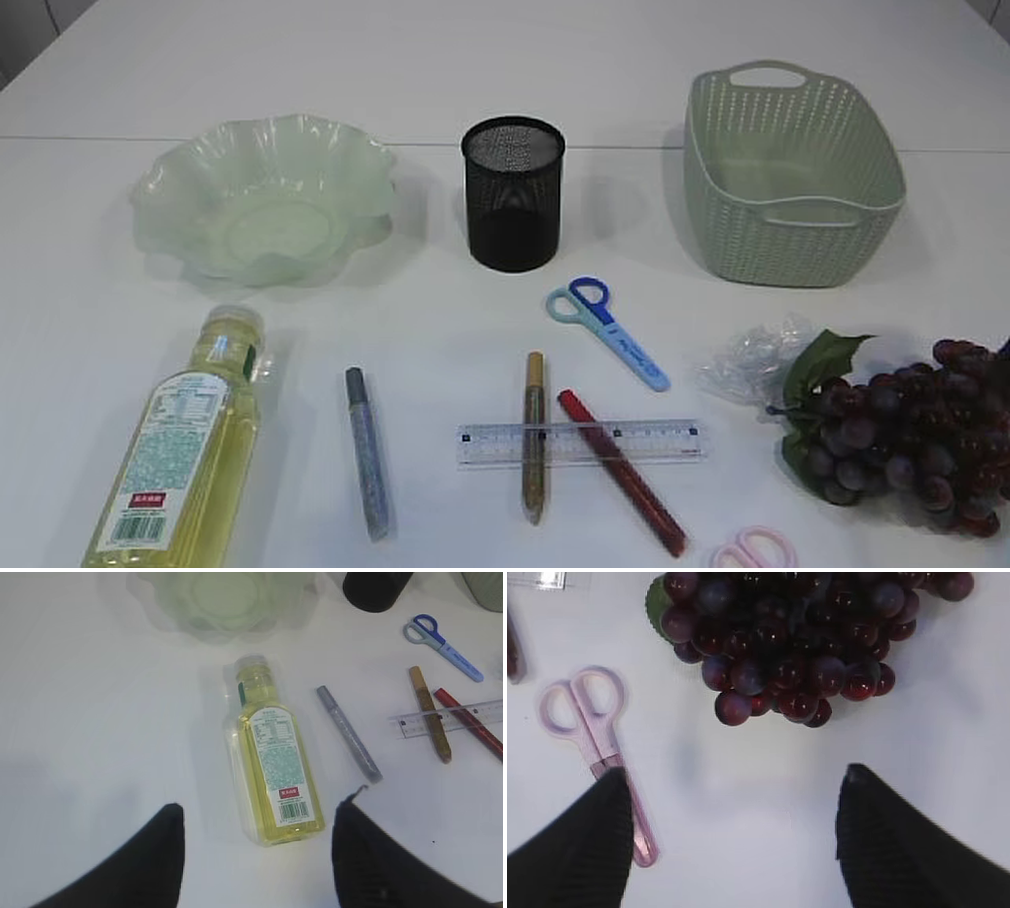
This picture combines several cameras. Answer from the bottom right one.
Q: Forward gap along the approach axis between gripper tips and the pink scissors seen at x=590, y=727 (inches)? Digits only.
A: 5.9
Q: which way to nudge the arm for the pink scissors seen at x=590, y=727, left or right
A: left
